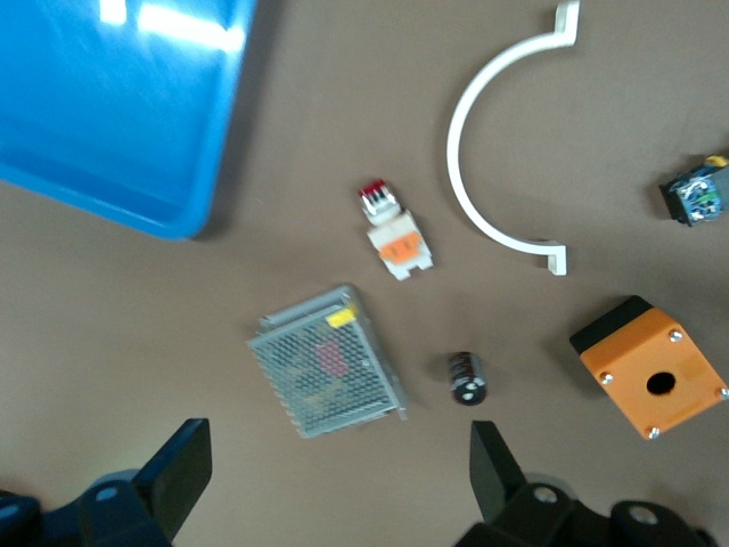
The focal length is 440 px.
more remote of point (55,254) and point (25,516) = Point (55,254).
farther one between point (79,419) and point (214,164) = Point (79,419).
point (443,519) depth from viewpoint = 48 centimeters.
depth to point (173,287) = 42 centimeters.
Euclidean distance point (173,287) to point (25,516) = 35 centimeters.
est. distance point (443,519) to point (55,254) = 48 centimeters.
